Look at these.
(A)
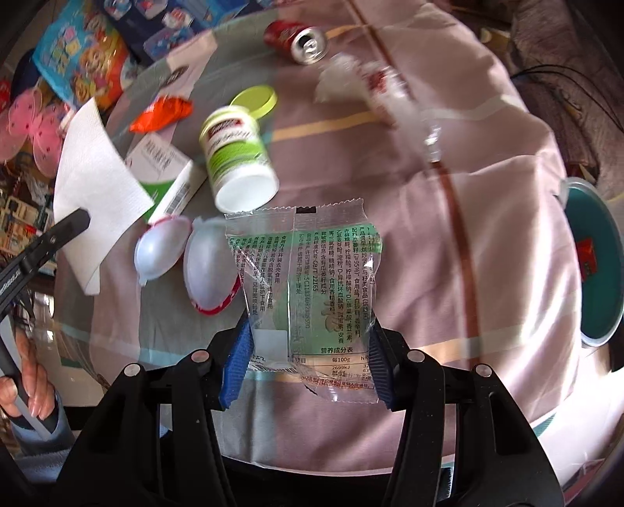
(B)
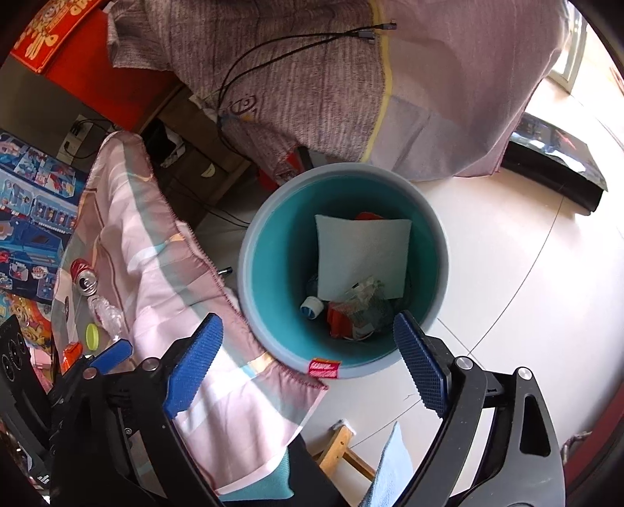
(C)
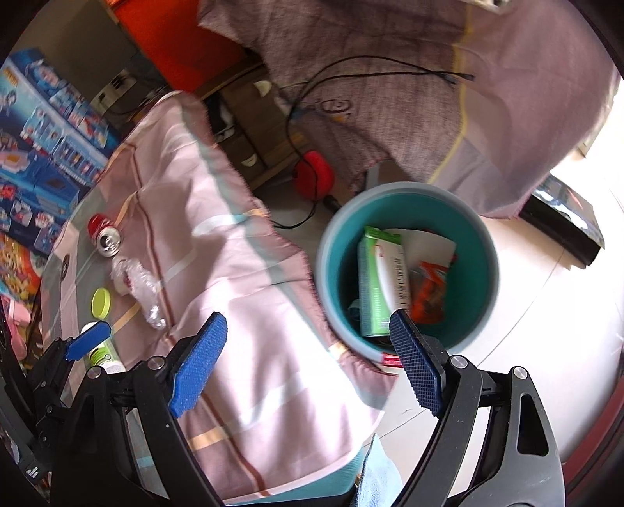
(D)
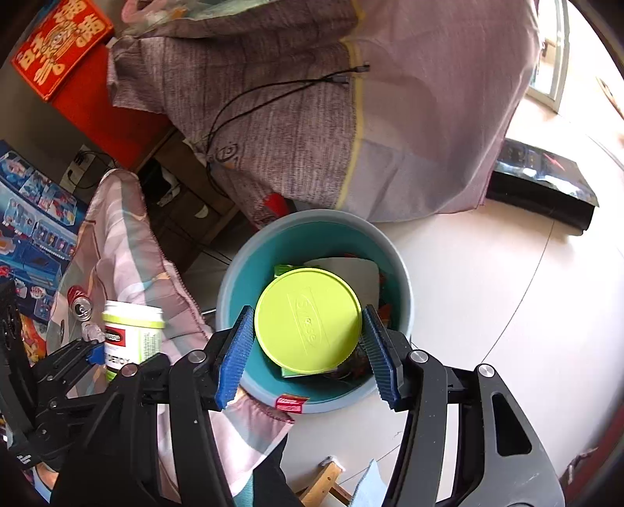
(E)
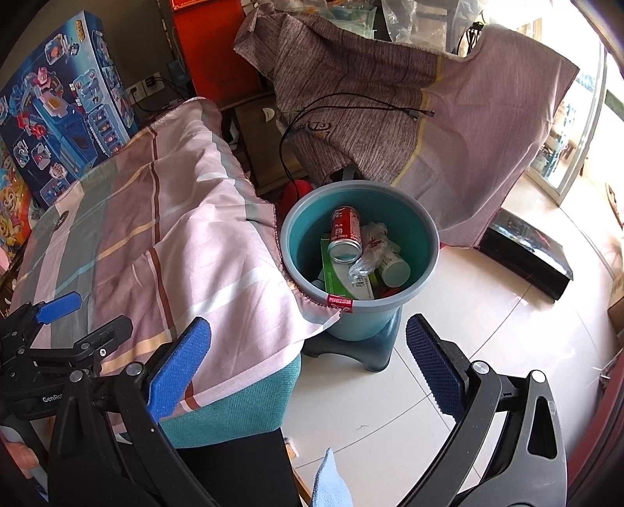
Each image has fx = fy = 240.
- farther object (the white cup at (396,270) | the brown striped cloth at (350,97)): the brown striped cloth
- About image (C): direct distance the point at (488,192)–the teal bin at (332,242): 35.4 centimetres
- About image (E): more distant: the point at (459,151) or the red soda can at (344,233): the point at (459,151)
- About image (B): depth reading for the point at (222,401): 17.1 centimetres
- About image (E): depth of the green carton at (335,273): 38.4 centimetres
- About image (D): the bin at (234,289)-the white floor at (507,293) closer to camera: the bin
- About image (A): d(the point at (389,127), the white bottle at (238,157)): 13.0 centimetres
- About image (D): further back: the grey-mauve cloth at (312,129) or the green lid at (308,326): the grey-mauve cloth
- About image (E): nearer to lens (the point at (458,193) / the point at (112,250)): the point at (112,250)
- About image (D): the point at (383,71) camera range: 28.6 centimetres
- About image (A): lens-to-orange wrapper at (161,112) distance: 22.8 centimetres
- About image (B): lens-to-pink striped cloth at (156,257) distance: 23.0 centimetres
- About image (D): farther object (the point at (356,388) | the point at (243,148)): the point at (243,148)
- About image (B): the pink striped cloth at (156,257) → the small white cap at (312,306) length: 22.6 centimetres
